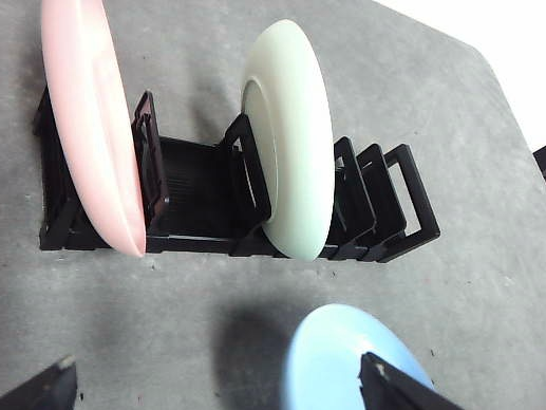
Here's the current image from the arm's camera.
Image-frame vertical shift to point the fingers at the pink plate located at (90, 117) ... up
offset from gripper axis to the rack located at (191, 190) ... 0.03 meters left / 0.03 meters down
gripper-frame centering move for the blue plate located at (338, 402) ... 0.09 meters right / 0.16 meters down
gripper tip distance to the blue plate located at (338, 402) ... 0.27 meters
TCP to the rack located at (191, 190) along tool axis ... 0.35 meters
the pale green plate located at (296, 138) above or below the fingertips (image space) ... above
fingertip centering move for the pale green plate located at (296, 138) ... 0.05 meters right / 0.03 meters up
